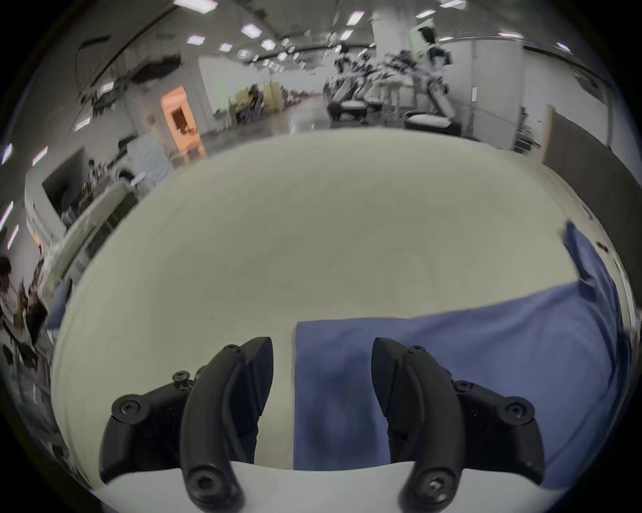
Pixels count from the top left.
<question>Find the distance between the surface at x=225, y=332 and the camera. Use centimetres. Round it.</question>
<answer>14 centimetres.</answer>
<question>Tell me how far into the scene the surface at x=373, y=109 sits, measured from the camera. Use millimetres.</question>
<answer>3352 millimetres.</answer>
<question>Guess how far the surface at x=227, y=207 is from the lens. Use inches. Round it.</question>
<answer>11 inches.</answer>
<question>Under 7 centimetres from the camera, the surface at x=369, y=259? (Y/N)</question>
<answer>N.</answer>
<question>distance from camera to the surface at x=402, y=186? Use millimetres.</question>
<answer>260 millimetres.</answer>
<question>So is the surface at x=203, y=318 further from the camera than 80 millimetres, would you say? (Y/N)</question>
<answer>Y.</answer>
